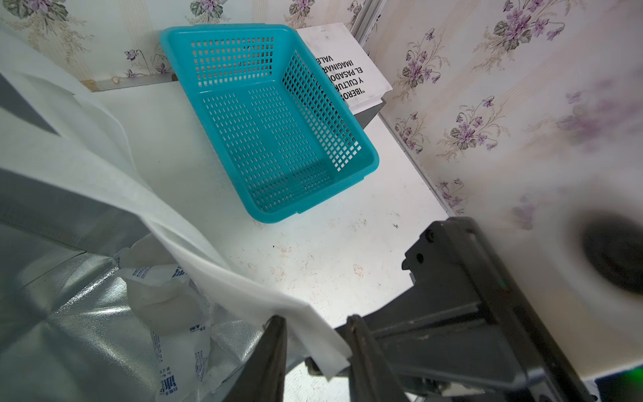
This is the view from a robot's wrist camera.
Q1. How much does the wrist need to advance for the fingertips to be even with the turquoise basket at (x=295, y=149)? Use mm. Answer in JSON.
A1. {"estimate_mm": 416}

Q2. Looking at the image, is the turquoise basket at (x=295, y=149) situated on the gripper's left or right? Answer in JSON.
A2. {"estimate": "left"}

